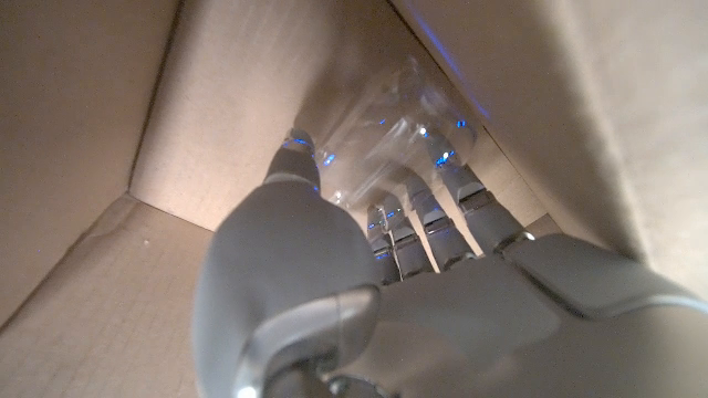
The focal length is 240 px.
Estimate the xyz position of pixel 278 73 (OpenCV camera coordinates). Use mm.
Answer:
(-44, -73, 141)

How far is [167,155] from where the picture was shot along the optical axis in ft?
0.546

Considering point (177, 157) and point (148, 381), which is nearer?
point (148, 381)

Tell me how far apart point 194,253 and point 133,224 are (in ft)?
0.138

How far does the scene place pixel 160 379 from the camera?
0.140 meters

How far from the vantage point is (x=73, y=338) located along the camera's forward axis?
12.7 cm

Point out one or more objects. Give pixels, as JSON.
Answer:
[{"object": "bottle", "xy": [381, 116]}, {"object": "cardboard walls", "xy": [90, 122]}]

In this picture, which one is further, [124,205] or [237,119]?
[124,205]

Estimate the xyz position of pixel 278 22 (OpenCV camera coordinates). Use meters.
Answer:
(-0.039, -0.089, 0.126)

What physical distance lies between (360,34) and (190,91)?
0.333 ft

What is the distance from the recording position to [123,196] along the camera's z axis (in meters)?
0.179

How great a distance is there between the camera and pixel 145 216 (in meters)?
0.183

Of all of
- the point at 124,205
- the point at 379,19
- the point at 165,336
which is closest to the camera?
the point at 379,19

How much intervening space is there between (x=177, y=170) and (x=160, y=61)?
0.069 m

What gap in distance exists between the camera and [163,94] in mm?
143

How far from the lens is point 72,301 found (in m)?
0.134

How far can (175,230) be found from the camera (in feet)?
0.631
